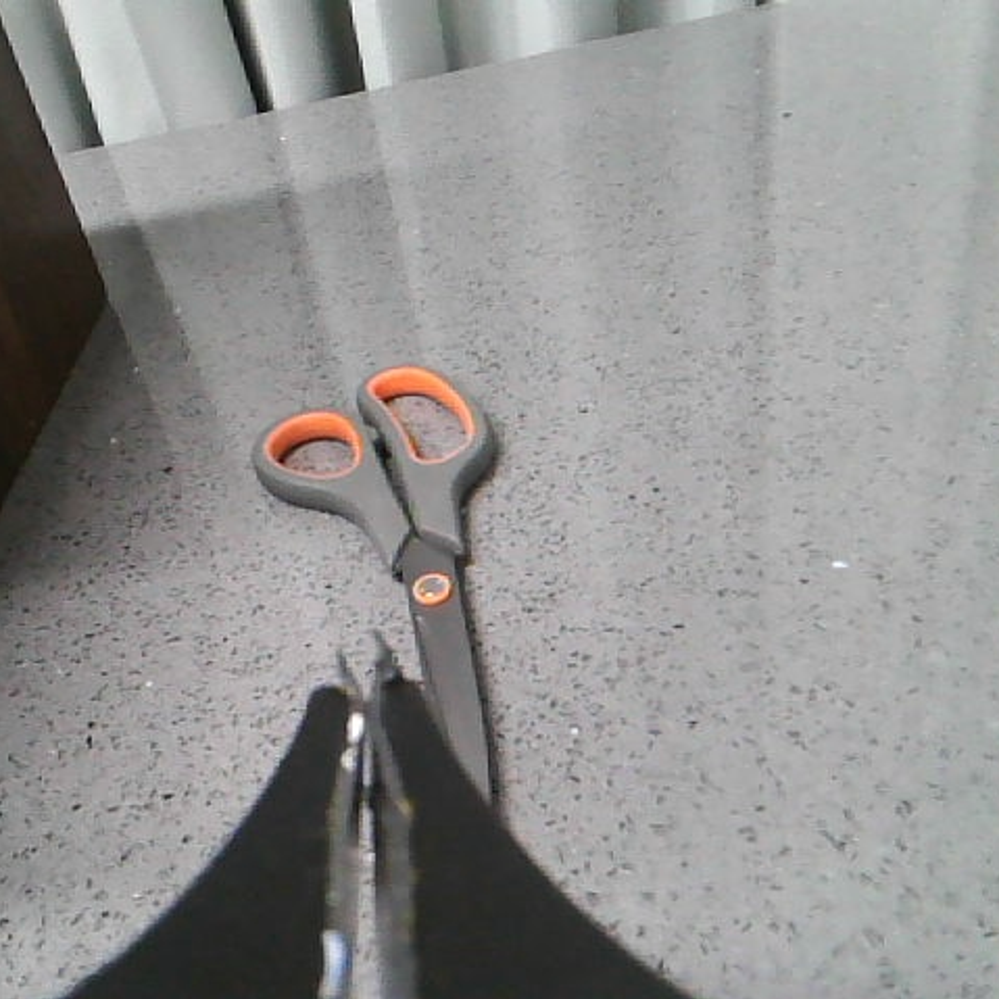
Prompt: In a straight line, how far is the scissors at (407, 499) from the fingertips?
a: 198 mm b: 63 mm c: 112 mm
Response: a

